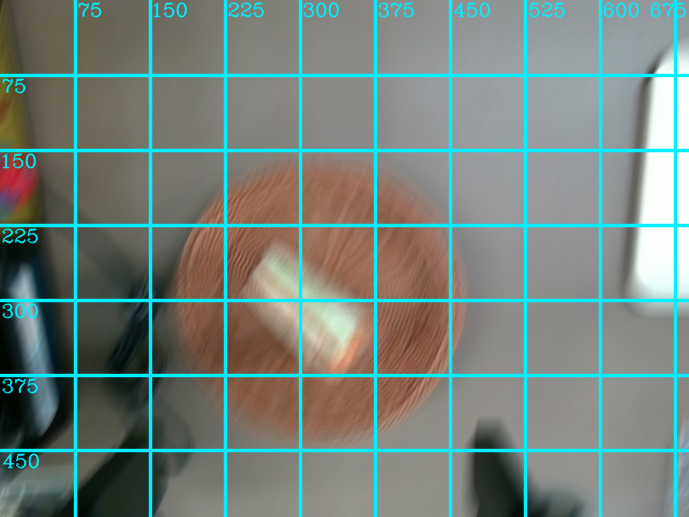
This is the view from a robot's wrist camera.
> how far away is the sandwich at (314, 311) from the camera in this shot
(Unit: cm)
About 48.9 centimeters.
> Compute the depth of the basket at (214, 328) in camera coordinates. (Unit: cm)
It's roughly 57.1 centimeters from the lens.
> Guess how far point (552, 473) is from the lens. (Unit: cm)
Approximately 61.8 centimeters.
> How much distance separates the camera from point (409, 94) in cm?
Somewhere near 54.2 centimeters.
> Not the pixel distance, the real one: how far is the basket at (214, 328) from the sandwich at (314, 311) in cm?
Around 14.2 centimeters, point to point.
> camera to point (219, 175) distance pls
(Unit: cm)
Depth: 56.5 centimeters.
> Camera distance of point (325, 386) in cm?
It's about 59.3 centimeters away.
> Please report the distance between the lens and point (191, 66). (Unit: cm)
The depth is 54.5 centimeters.
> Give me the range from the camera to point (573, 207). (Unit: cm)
It's 55.7 centimeters away.
